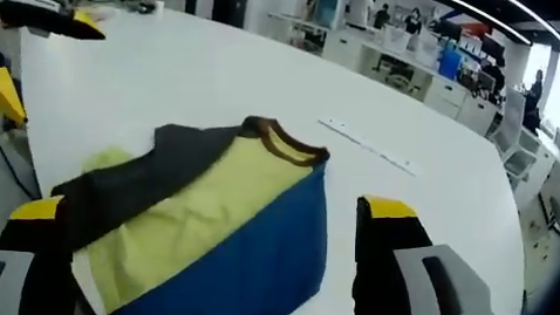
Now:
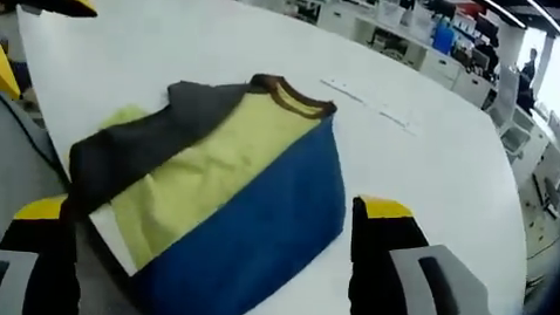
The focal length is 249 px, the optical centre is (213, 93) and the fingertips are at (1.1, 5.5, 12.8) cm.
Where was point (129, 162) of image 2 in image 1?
[107, 208]
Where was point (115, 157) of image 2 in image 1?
[94, 202]
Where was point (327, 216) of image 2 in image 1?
[306, 275]
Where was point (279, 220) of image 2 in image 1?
[253, 278]
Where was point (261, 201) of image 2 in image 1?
[237, 258]
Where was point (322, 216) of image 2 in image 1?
[301, 274]
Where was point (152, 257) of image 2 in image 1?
[121, 304]
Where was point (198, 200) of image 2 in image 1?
[173, 253]
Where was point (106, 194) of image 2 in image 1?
[82, 240]
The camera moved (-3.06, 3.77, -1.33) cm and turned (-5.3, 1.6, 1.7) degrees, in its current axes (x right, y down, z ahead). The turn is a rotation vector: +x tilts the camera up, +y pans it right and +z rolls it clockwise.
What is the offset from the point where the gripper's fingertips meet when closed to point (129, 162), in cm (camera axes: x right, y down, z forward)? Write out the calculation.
In image 1: (107, 208)
Lens distortion: too large to triangulate
Depth by eye ≈ 27.6 cm
Right of the camera ≈ -9.9 cm
Down from the camera ≈ 8.2 cm
From the fingertips = (right, down, depth) − fingertips = (-9.9, 8.2, 27.6) − (1.1, 5.5, 12.8) = (-11.0, 2.7, 14.8) cm
Between the fingers? no
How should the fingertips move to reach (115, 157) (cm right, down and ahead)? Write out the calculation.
In image 1: (94, 202)
Lens distortion: too large to triangulate
Depth by eye ≈ 28.1 cm
Right of the camera ≈ -11.9 cm
Down from the camera ≈ 7.9 cm
From the fingertips = (right, down, depth) − fingertips = (-11.9, 7.9, 28.1) − (1.1, 5.5, 12.8) = (-13.0, 2.4, 15.3) cm
Between the fingers? no
